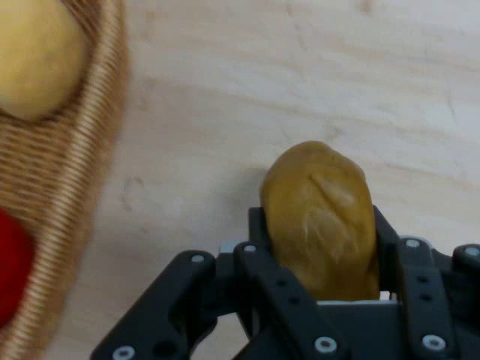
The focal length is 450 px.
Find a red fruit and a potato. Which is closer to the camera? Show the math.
Red fruit: pixel (11, 262), depth: about 24.3 cm
Potato: pixel (322, 218), depth: about 16.2 cm
Depths: 16.2 < 24.3
Closer to the camera: potato
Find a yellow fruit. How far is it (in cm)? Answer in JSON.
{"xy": [34, 56], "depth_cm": 23.8}
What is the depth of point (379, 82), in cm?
27.8
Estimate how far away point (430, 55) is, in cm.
27.9
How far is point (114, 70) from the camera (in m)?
0.243
